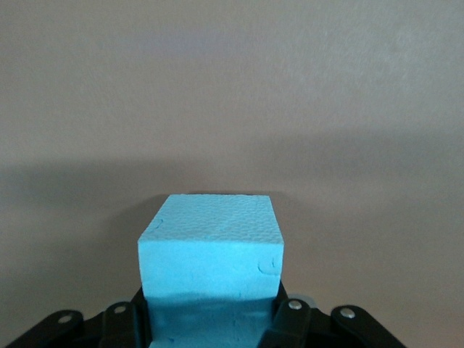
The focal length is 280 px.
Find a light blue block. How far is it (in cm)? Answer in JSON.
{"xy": [212, 248], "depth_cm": 10.7}
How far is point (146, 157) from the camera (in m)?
0.178
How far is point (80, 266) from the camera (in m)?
0.192
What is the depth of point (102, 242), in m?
0.189
